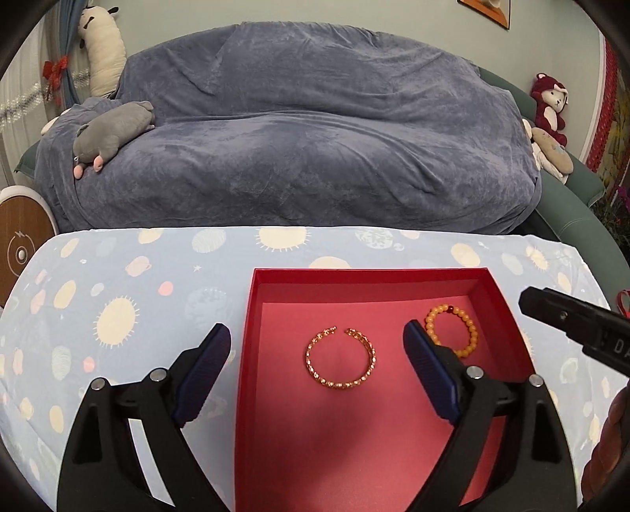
How far apart are the surface at (483, 357) and the red tray at (366, 275) in real space, point to point? Give it in centimetres. A rough figure will do. Answer: 16 cm
Need depth of the blue-grey cover at (299, 150) from the camera. Give it in centimetres. A rough figure will do. Answer: 65 cm
